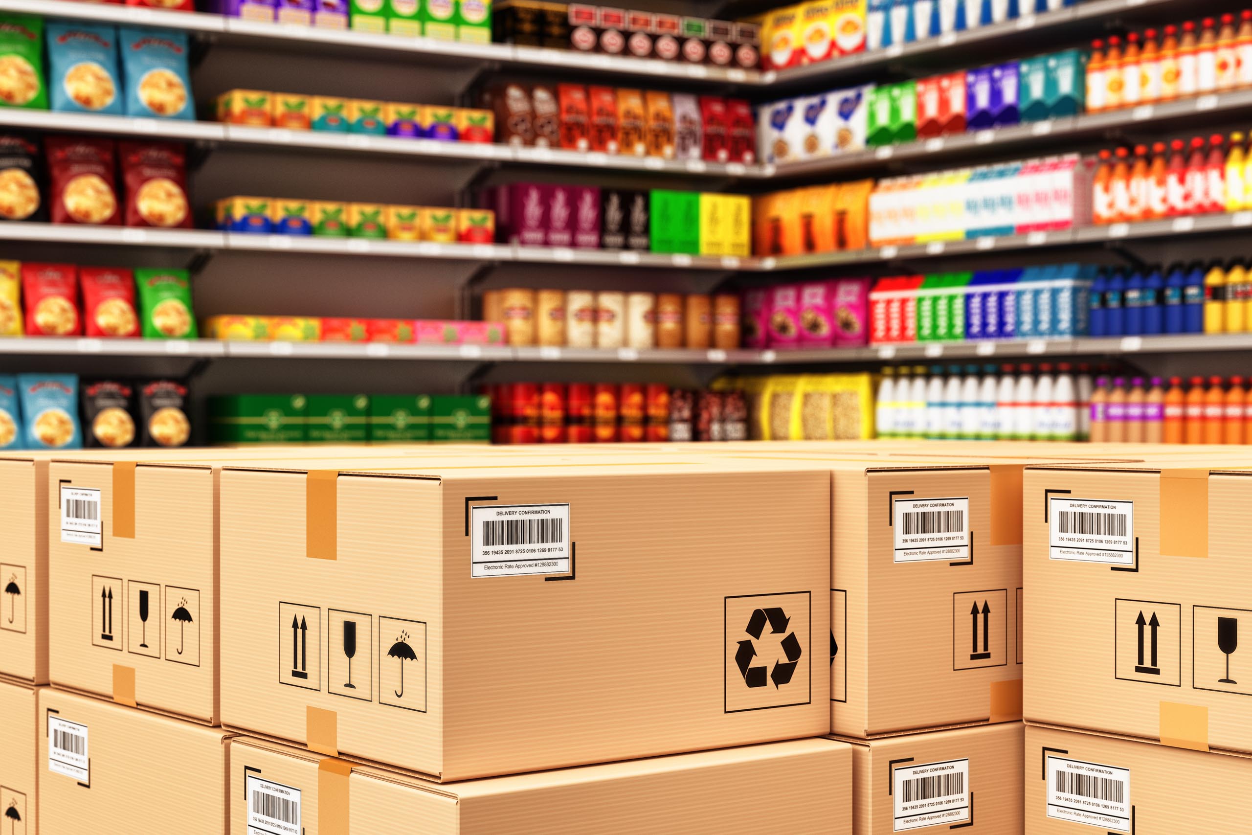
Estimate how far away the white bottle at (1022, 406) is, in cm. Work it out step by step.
Opposite edges: (1025, 363), (1022, 439)
Real size ≈ 25.9 cm
Size in the image = sqrt((1025 - 1022)^2 + (439 - 363)^2) = 76 px
Focal length ≈ 1350 px
Depth = focal length * real size / size in the image = 1350 * 25.9 / 76 = 460.1 cm
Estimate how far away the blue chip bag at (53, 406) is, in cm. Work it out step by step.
Opposite edges: (49, 373), (49, 448)
Real size ≈ 22.9 cm
Size in the image = 448 - 373 = 75 px
Depth = focal length * real size / size in the image = 1350 * 22.9 / 75 = 412.2 cm
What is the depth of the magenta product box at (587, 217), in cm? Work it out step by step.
Opposite edges: (585, 186), (587, 248)
Real size ≈ 23.5 cm
Size in the image = sqrt((587 - 585)^2 + (248 - 186)^2) = 62 px
Depth = focal length * real size / size in the image = 1350 * 23.5 / 62 = 511.7 cm
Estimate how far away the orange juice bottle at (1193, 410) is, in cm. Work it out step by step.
Opposite edges: (1195, 376), (1193, 444)
Real size ≈ 20.8 cm
Size in the image = sqrt((1195 - 1193)^2 + (444 - 376)^2) = 68 px
Depth = focal length * real size / size in the image = 1350 * 20.8 / 68 = 412.9 cm
